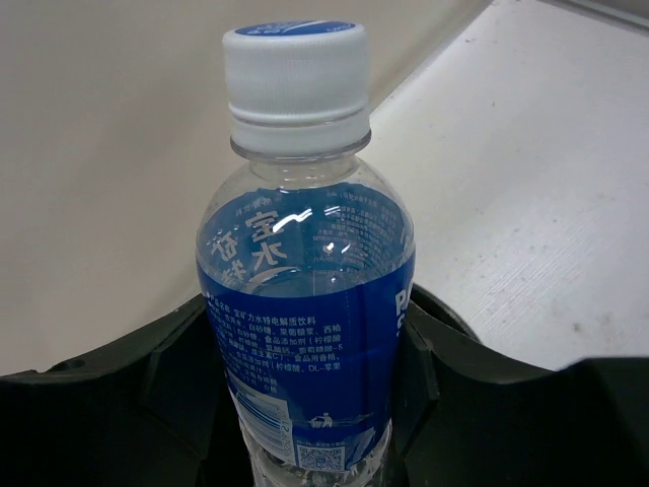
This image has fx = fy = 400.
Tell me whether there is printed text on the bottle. Yes, there is printed text on the bottle's label.
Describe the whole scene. A clear plastic bottle with a blue wraparound label and a white cap stands upright in the middle of the view, between dark gripper parts. Behind it are plain pale surfaces, with some small marks and scuffs on the one at the right.
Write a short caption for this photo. Drink bottle between dark gripper jaws
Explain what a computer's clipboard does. It temporarily holds text, images or files you have copied or cut so that you can paste them elsewhere.
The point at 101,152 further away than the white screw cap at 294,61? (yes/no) Yes.
